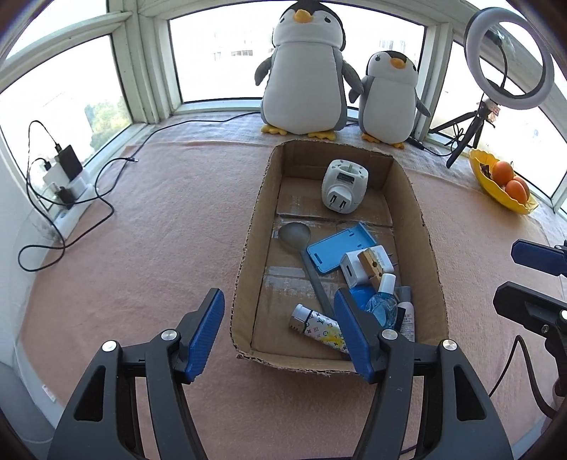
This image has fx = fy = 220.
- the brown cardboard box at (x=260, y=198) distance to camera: 8.3 inches
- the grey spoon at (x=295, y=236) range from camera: 9.8 inches
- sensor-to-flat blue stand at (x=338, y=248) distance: 9.4 inches
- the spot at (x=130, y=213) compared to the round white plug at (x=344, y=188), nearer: the round white plug at (x=344, y=188)
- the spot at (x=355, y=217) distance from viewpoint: 10.5 inches
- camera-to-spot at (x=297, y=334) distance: 7.3 inches
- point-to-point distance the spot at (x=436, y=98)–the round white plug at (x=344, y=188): 15.9 inches
